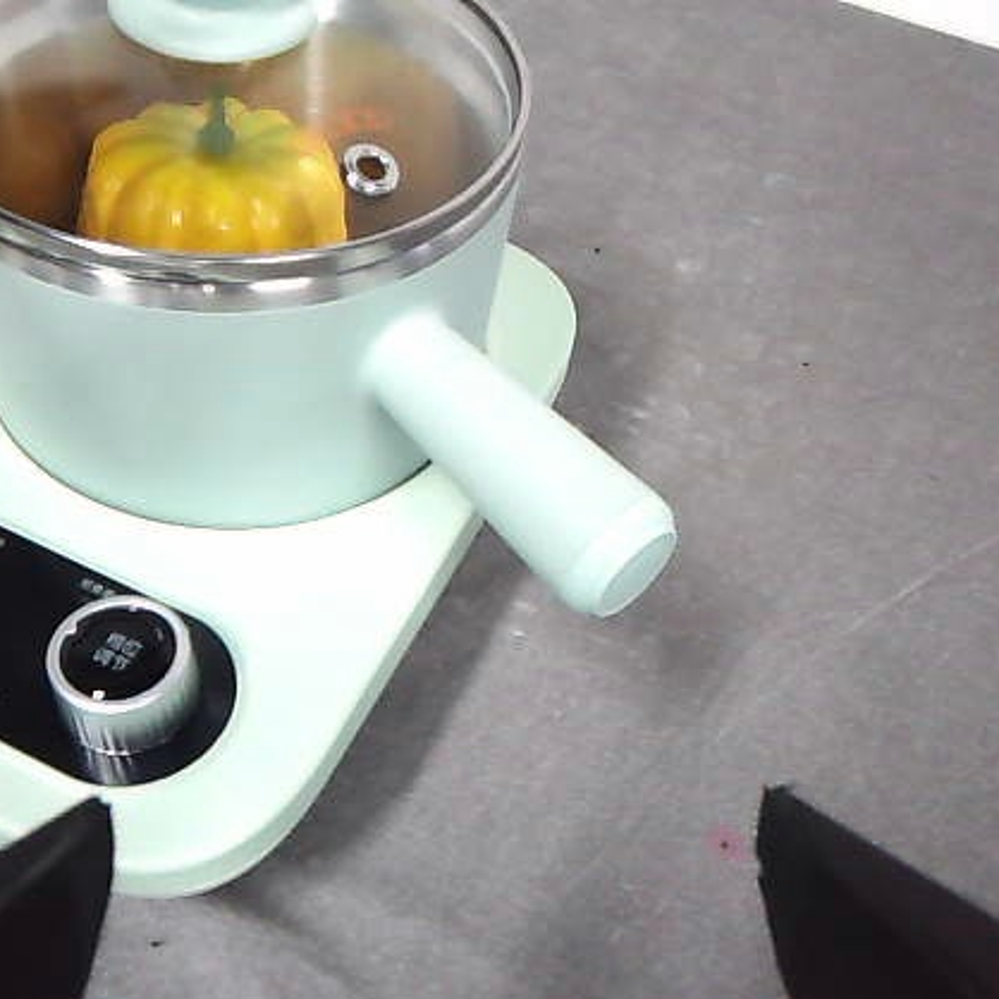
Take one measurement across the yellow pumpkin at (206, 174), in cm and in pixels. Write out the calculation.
Actual span ≈ 7.3 cm
Opposite edges: (87, 174), (340, 174)
Span in pixels = 340 - 87 = 253 px
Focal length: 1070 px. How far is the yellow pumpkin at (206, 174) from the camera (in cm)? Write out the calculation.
Depth = focal length · actual span / span in pixels = 1070 · 7.3 / 253 = 30.9 cm
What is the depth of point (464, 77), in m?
0.29
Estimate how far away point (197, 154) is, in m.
0.31
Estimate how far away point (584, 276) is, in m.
0.47
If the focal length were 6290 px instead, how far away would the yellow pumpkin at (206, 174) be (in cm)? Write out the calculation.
Depth = focal length · actual span / span in pixels = 6290 · 7.3 / 253 = 181.5 cm
